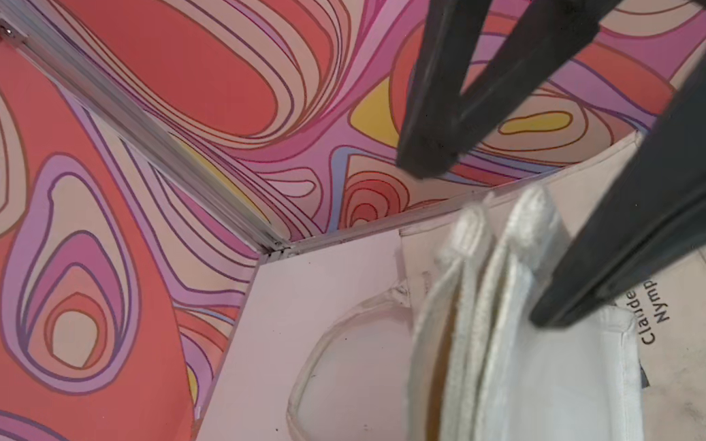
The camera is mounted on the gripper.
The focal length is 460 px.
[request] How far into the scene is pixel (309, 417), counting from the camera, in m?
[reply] 0.575 metres.
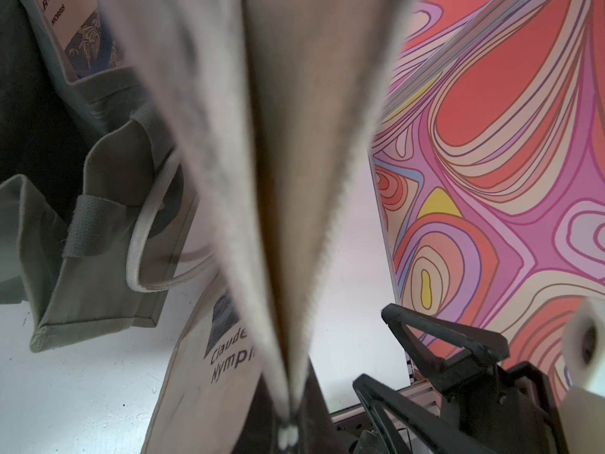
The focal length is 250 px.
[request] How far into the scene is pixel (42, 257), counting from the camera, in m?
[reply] 0.154 metres.
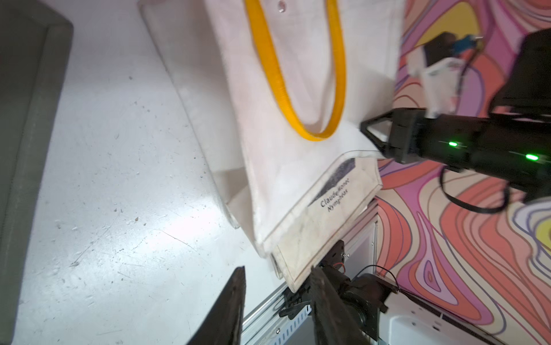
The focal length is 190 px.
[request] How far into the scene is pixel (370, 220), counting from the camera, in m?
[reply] 0.601 metres.
